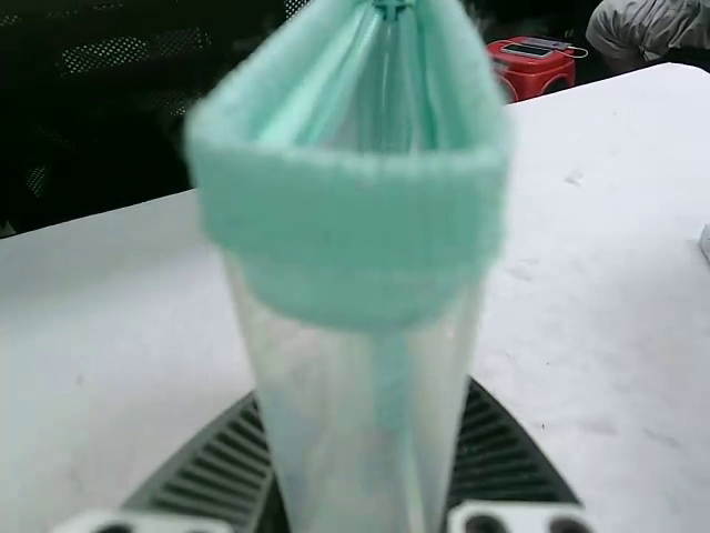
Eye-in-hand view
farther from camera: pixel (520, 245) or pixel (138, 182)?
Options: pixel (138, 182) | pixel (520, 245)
pixel (138, 182)
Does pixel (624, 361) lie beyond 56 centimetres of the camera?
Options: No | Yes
No
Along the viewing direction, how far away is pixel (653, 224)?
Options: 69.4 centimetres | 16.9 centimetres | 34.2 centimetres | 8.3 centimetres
34.2 centimetres
